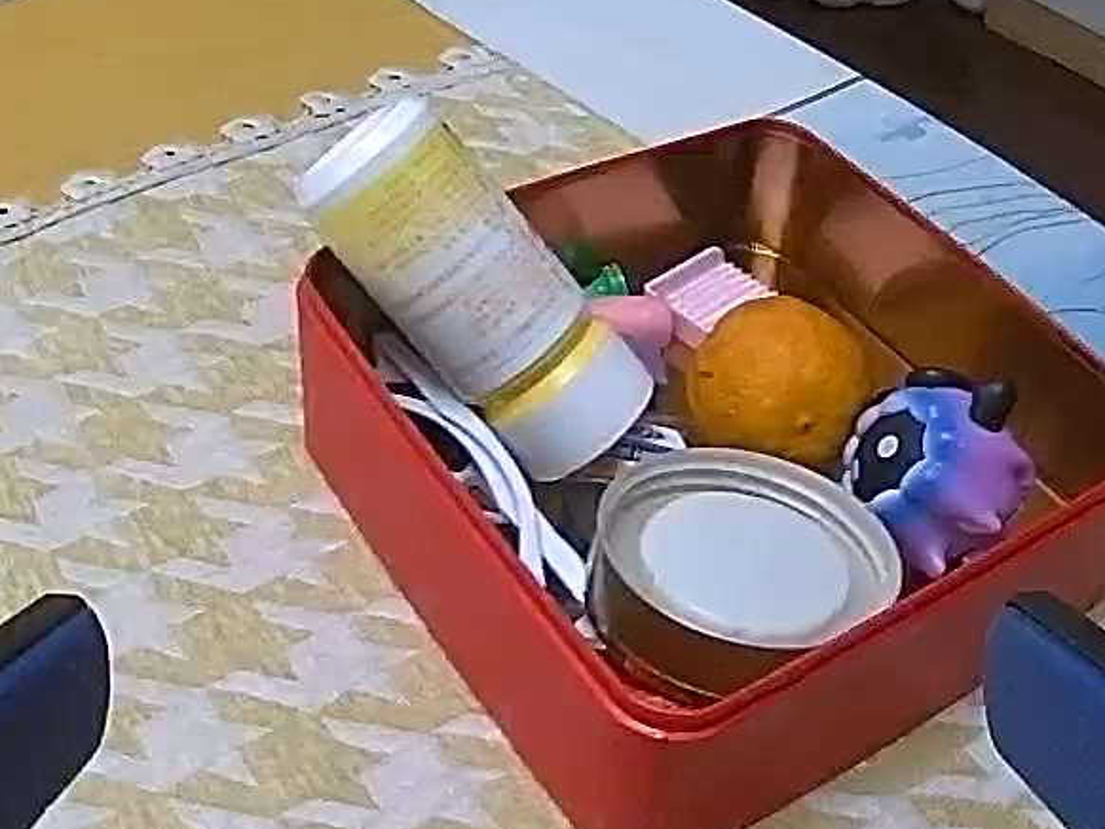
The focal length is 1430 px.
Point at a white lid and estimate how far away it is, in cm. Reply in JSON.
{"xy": [566, 414], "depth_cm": 37.9}
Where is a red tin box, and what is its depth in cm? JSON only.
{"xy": [652, 774], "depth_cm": 28.9}
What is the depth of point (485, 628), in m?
0.332
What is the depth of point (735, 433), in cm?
38.7
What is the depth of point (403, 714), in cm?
34.8
